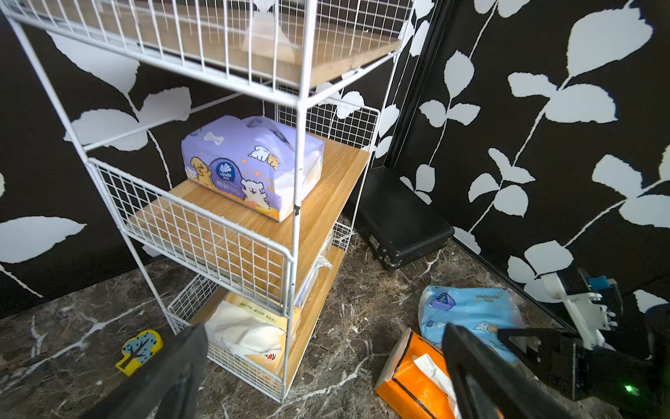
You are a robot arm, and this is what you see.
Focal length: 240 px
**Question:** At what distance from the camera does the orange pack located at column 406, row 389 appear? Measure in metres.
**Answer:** 0.327

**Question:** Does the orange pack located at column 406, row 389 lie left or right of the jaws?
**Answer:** right

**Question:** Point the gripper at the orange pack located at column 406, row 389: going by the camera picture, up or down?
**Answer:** down

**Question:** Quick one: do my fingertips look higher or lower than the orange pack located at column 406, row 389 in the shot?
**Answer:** higher

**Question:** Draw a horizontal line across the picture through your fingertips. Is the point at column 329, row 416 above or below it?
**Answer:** below

